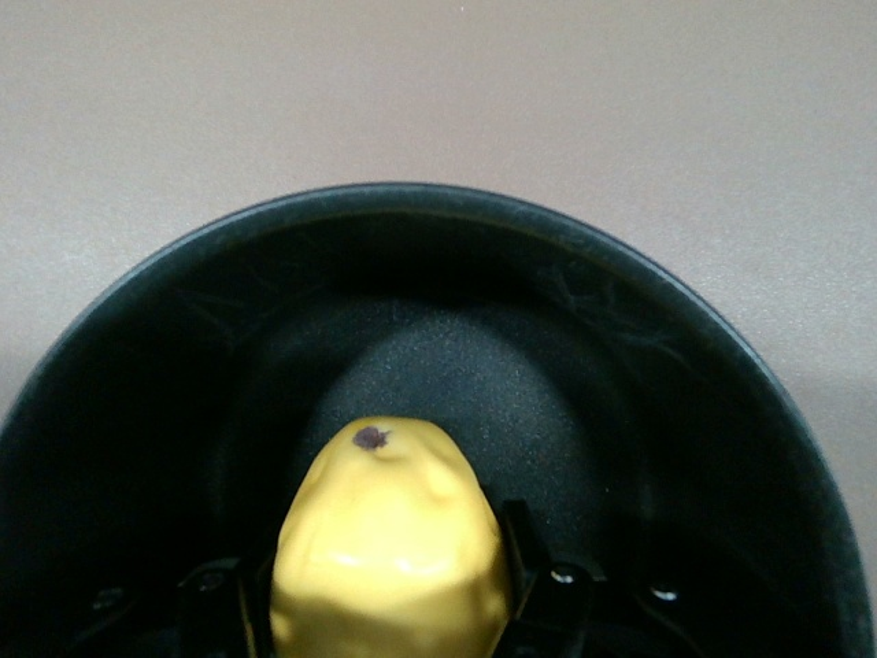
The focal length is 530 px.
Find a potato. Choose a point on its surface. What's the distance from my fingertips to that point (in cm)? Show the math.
Where the fingertips would meet: at (407, 524), depth ≈ 16.4 cm
Potato: at (389, 549), depth ≈ 12.5 cm
Forward = object depth - fingertip depth = 12.5 - 16.4 = -3.9 cm
Right of the fingertips ≈ -0.1 cm
Down from the fingertips ≈ -0.8 cm
Total distance = √(forward² + right² + down²) = √((-3.9)² + (-0.1)² + (-0.8)²) = 4.0 cm
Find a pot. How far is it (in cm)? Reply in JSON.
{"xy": [413, 204], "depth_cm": 8.9}
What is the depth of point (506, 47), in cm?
18.3
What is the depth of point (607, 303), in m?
0.119
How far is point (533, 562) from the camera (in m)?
0.120
